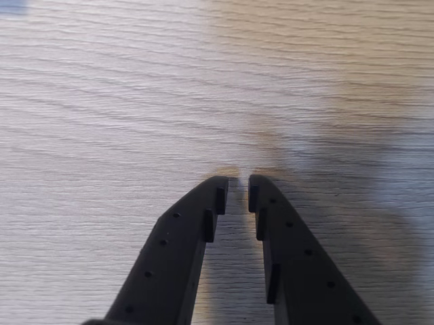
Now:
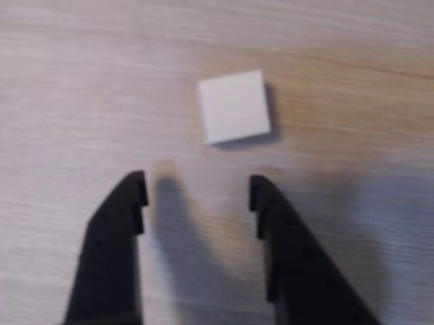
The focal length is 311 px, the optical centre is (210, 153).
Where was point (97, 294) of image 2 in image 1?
on the gripper
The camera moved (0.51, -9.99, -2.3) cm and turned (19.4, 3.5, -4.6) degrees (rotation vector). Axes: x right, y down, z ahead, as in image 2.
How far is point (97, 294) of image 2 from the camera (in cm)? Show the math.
In image 1: it moves with the camera, so can't triangulate
Depth by eye: about 6.7 cm
